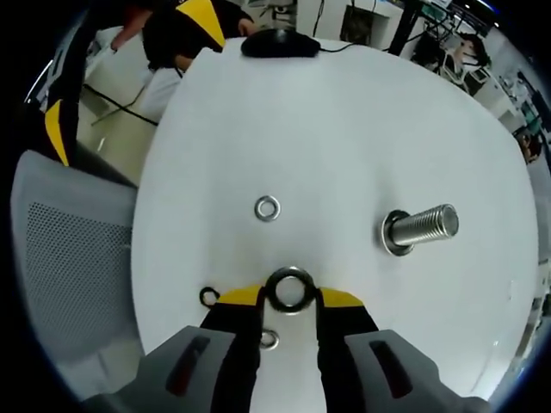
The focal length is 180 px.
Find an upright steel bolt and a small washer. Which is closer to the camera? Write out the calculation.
Upright steel bolt: pixel (418, 229), depth ~ 8.5 cm
Small washer: pixel (266, 208), depth ~ 13.7 cm
Comparison: 8.5 < 13.7
Answer: upright steel bolt
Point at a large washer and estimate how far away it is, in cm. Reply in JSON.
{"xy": [291, 291], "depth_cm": 12.2}
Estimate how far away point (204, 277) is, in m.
0.126
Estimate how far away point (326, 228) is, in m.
0.133
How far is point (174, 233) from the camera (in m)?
0.134
